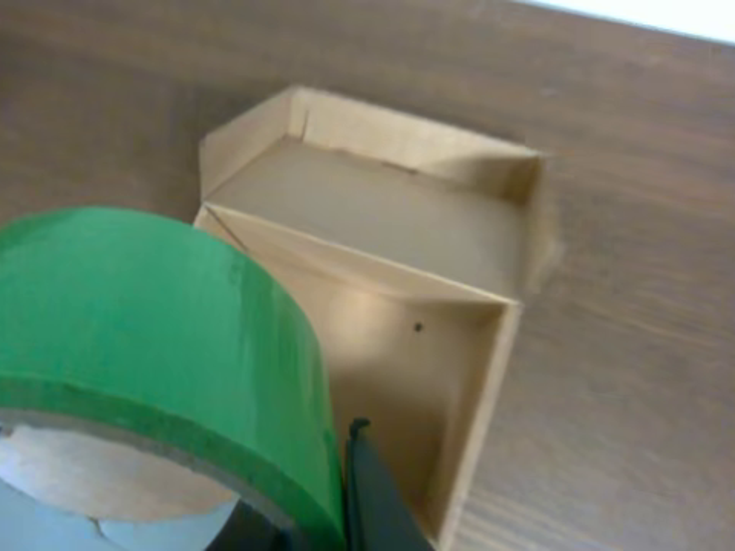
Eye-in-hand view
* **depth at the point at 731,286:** 0.373 m.
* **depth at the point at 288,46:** 0.427 m.
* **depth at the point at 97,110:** 0.421 m.
